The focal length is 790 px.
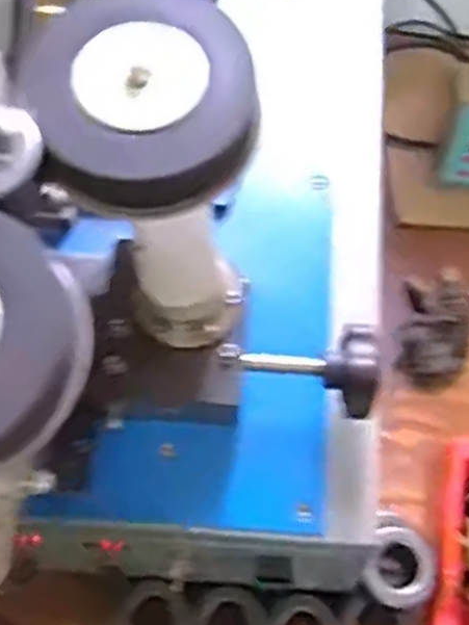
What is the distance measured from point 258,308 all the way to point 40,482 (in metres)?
0.275

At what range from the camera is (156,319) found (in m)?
0.546

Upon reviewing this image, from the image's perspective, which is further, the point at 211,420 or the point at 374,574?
the point at 374,574

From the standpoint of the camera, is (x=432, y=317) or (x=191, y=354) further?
(x=432, y=317)

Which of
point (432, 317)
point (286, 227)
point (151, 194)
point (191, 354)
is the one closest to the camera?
point (151, 194)

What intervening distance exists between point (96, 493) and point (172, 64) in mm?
310

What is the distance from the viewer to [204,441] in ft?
1.943

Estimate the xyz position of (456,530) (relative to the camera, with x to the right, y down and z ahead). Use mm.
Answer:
(183, 178, 676)

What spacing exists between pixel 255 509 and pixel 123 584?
0.181 m

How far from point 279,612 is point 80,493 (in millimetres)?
220

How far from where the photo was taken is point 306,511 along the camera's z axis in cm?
58.5

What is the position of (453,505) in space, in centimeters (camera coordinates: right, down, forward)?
(18.4, 16.0, 68.2)

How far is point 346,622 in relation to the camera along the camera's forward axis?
691mm

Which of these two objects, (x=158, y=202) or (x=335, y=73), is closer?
(x=158, y=202)

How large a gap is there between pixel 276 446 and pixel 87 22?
0.325 meters

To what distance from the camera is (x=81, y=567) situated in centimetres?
69.8

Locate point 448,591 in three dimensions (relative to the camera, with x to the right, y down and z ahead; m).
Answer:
(0.175, 0.224, 0.673)

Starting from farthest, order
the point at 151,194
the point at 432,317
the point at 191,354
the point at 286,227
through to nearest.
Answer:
the point at 432,317 → the point at 286,227 → the point at 191,354 → the point at 151,194

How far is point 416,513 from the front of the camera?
2.510 ft

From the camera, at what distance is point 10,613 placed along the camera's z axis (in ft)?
2.304

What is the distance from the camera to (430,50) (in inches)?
36.41

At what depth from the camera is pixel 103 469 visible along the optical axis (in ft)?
1.929

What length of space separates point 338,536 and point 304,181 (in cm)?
28.1
